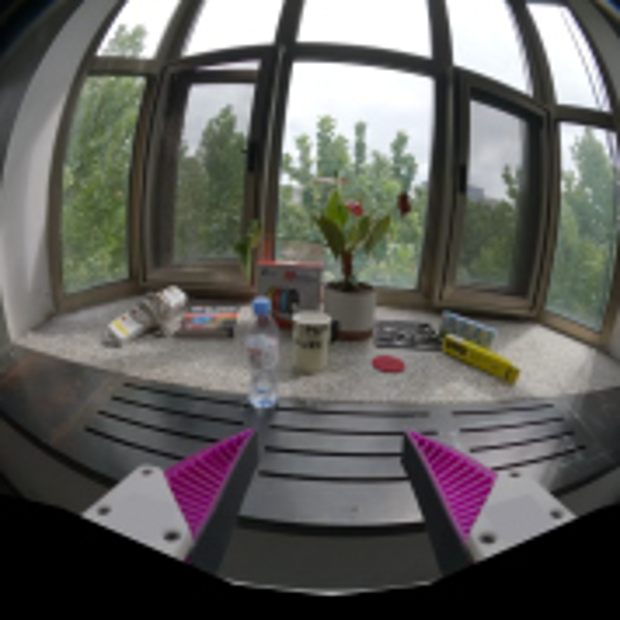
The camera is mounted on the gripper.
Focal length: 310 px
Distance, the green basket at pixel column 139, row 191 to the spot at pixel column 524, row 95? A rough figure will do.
I don't see a green basket.
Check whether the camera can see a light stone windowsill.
Yes
